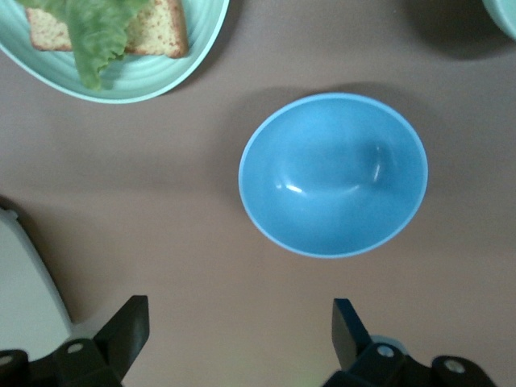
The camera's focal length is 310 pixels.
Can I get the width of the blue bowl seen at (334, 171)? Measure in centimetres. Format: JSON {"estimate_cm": 13}
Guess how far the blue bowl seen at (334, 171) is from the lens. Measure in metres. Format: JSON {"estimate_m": 0.27}
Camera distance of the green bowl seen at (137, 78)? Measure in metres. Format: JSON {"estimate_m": 0.25}
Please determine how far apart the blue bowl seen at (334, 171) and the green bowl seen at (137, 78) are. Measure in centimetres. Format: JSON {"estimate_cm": 18}
